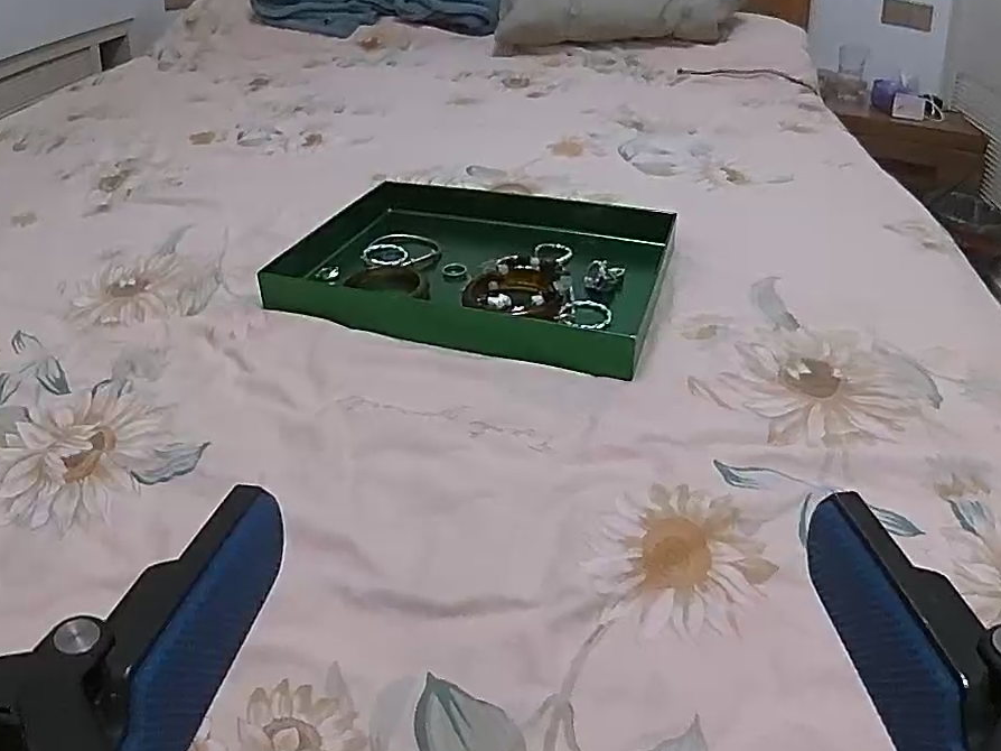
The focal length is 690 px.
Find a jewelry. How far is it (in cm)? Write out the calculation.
Location: (402, 250)
Endpoints: (363, 251), (441, 251)
Apparent span = 441 - 363 = 78 px
Actual span ≈ 7.2 cm
Depth = focal length * actual span / apparent span = 690 * 7.2 / 78 = 63.7 cm
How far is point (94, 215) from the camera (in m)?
0.69
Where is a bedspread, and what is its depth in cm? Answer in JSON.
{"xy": [544, 715], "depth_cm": 24.6}
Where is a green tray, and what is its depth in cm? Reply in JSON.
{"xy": [476, 230], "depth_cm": 65.9}
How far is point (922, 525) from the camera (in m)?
0.32
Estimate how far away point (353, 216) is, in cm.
63.8
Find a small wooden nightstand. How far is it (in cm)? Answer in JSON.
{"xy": [943, 154], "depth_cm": 153.9}
